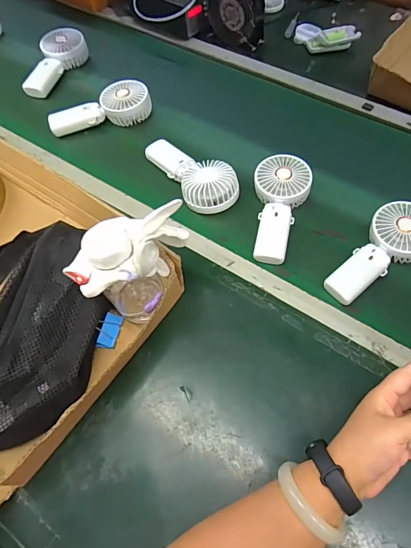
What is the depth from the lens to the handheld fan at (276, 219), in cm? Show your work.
Edges: (282, 153), (280, 265)
Actual span parallel to the image plane ≈ 16.7 cm
Span in pixels = sqrt((282 - 280)^2 + (265 - 153)^2) = 112 px
Focal length ≈ 360 px
Depth = focal length * actual span / span in pixels = 360 * 16.7 / 112 = 53.7 cm
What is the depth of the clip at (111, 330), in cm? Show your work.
Edges: (115, 313), (104, 348)
Actual span parallel to the image plane ≈ 4.6 cm
Span in pixels = sqrt((115 - 104)^2 + (348 - 313)^2) = 37 px
Depth = focal length * actual span / span in pixels = 360 * 4.6 / 37 = 44.8 cm
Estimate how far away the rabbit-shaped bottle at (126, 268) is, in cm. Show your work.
Edges: (181, 200), (121, 314)
Actual span parallel to the image plane ≈ 15.1 cm
Span in pixels = sqrt((181 - 121)^2 + (314 - 200)^2) = 129 px
Depth = focal length * actual span / span in pixels = 360 * 15.1 / 129 = 42.1 cm
